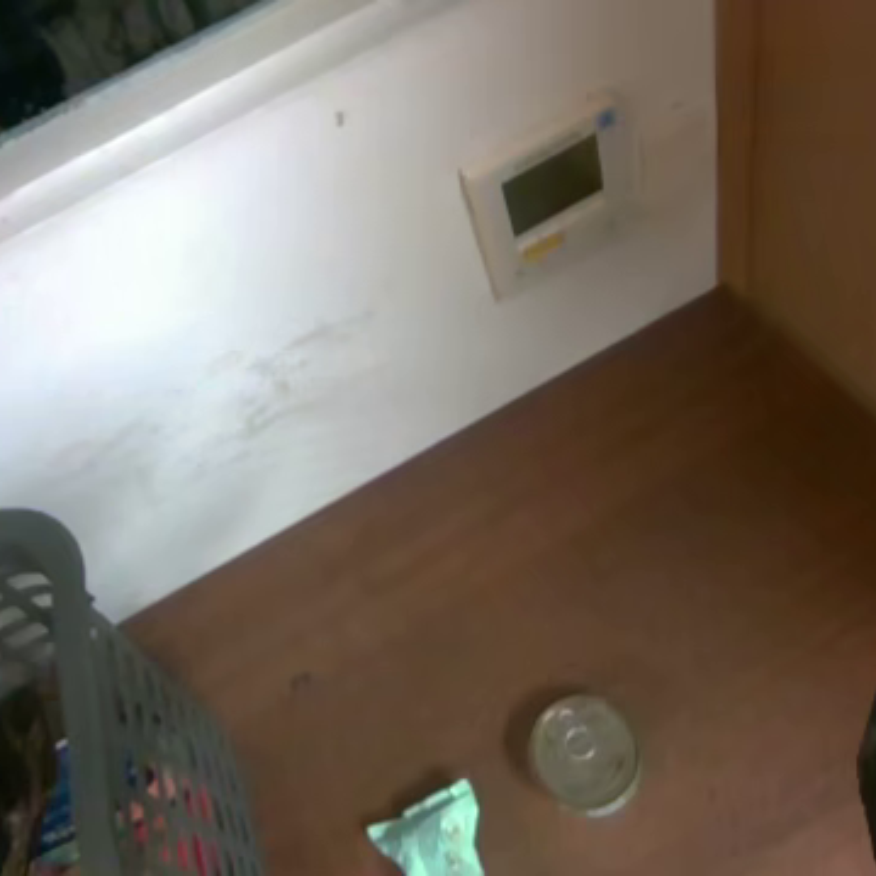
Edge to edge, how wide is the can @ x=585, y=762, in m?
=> 0.078 m
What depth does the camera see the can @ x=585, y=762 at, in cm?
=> 53.1 cm
